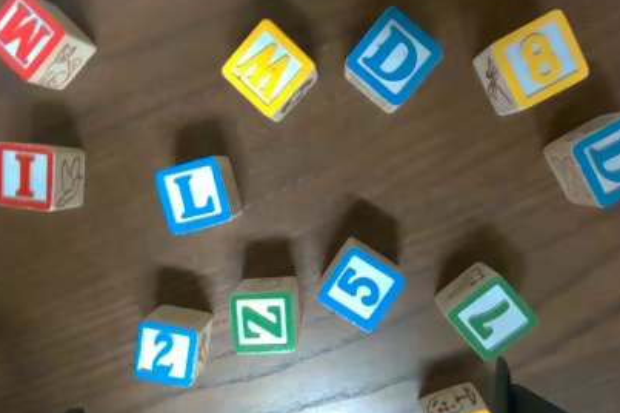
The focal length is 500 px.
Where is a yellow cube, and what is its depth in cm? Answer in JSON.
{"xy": [271, 71], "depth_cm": 21.3}
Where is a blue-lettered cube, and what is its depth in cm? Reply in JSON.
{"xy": [363, 282], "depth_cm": 22.5}
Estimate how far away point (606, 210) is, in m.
0.24
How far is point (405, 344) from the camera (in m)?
0.26
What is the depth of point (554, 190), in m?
0.24
